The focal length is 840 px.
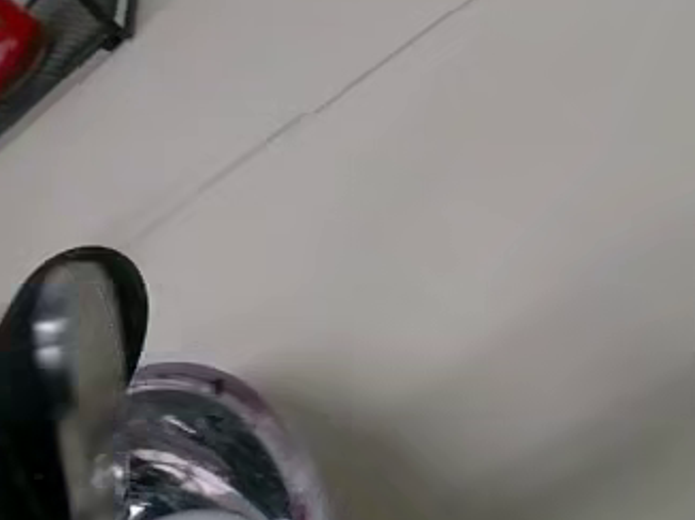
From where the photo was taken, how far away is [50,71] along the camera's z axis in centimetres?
45.9

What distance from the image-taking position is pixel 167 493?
0.153 meters

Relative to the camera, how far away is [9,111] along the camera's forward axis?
1.496 feet

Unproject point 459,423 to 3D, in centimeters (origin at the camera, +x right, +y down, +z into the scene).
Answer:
(1.9, 2.8, 14.4)

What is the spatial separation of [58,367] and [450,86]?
0.161m

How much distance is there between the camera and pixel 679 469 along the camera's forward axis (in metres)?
0.116

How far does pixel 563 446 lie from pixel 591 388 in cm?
1.0

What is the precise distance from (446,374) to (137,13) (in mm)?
341

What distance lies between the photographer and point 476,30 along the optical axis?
0.224 m

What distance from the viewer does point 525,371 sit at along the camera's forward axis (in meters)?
0.142

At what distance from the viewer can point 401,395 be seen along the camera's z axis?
0.511 feet

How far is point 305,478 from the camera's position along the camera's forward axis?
0.118 meters

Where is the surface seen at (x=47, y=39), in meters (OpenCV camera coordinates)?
(-0.174, -0.128, 0.485)

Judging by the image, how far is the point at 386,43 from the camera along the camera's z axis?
0.822ft

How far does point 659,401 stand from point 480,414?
0.030 metres

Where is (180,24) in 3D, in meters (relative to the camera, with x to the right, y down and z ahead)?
(-0.076, -0.107, 0.382)
